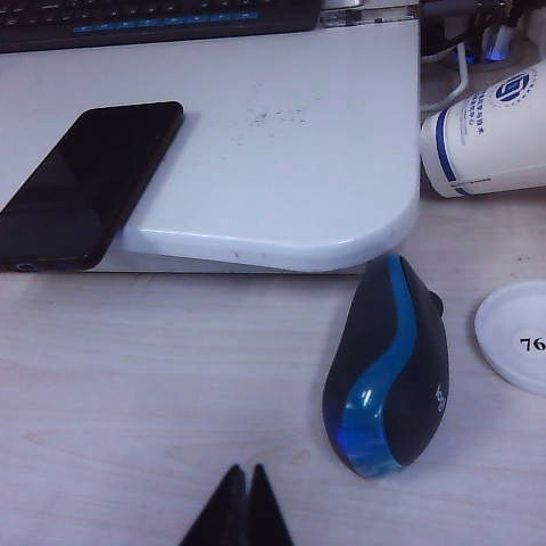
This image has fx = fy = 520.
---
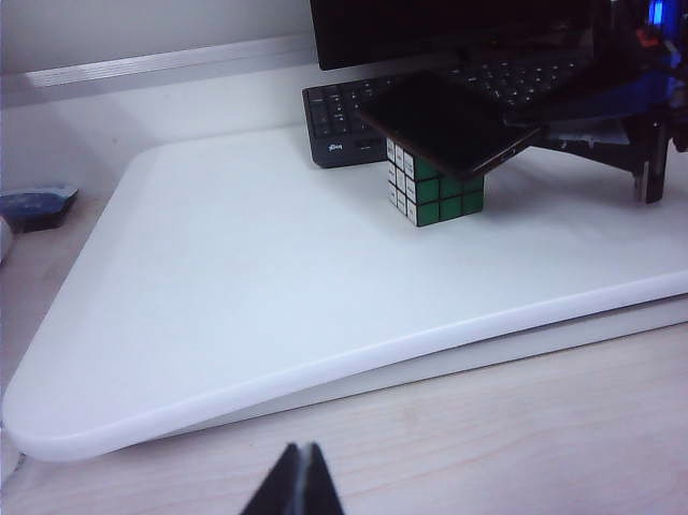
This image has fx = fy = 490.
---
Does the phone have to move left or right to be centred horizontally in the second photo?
left
